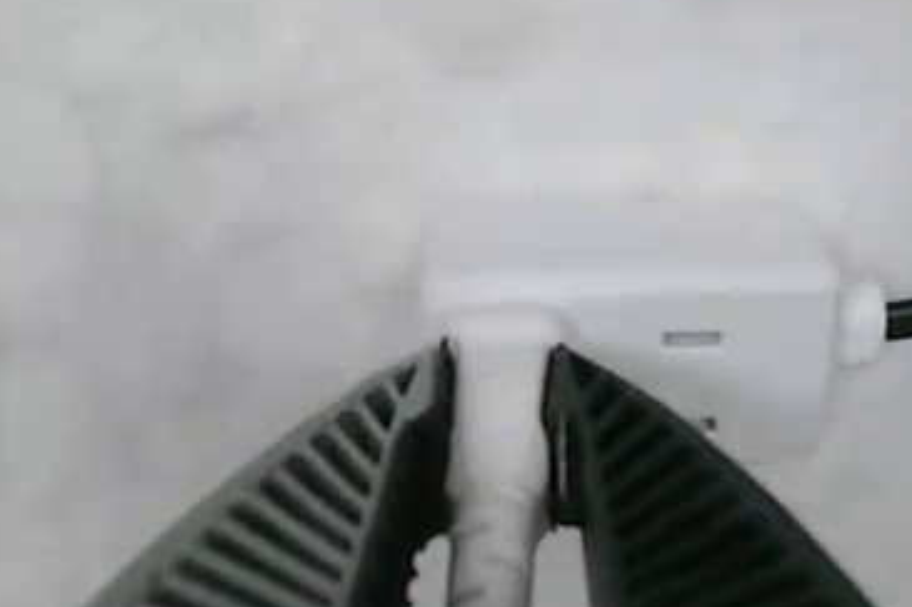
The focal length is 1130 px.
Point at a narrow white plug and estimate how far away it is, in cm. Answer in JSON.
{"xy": [498, 483], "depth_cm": 12.0}
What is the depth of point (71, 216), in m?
0.143
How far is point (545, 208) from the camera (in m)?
0.147
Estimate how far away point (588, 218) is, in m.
0.147
